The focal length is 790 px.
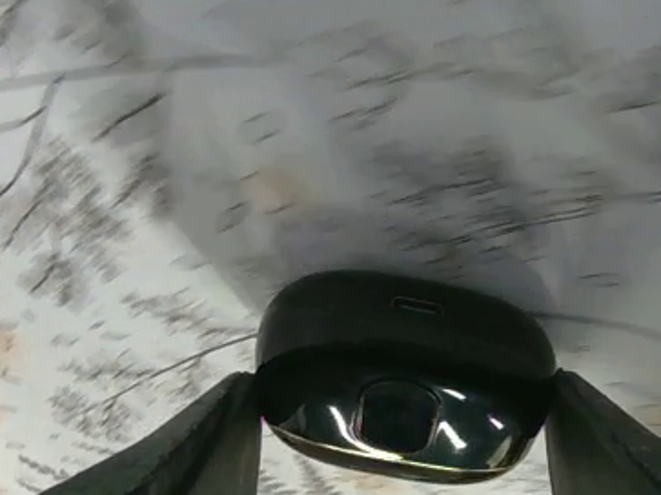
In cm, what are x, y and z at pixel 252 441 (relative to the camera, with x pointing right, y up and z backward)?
(-1.3, -3.3, -13.3)

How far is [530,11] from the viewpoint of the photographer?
0.329ft

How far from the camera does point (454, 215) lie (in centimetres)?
12.8

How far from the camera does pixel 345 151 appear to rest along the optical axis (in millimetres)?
125

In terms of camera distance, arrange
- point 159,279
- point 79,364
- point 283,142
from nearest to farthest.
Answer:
point 283,142
point 159,279
point 79,364

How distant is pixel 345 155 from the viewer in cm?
12.6

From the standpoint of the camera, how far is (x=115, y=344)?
0.602ft

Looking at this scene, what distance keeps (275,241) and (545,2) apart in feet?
0.215

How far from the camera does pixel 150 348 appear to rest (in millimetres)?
182

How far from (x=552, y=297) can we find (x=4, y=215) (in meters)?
0.105

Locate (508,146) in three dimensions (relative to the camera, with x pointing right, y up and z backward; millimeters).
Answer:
(27, 15, -116)

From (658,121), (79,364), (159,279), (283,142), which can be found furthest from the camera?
(79,364)

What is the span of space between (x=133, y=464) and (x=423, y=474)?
6.2 centimetres

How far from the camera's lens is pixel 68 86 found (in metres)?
0.130

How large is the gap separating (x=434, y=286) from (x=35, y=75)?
73mm

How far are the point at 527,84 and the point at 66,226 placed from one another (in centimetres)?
9.3

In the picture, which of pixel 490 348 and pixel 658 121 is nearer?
pixel 658 121

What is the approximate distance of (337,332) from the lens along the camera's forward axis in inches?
5.18

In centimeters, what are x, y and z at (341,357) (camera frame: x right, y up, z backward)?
(0.2, -1.8, -13.1)

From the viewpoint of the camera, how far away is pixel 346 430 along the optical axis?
137 millimetres

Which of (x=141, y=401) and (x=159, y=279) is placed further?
(x=141, y=401)

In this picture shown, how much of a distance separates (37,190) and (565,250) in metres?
0.096

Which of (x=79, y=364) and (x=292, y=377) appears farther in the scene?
(x=79, y=364)
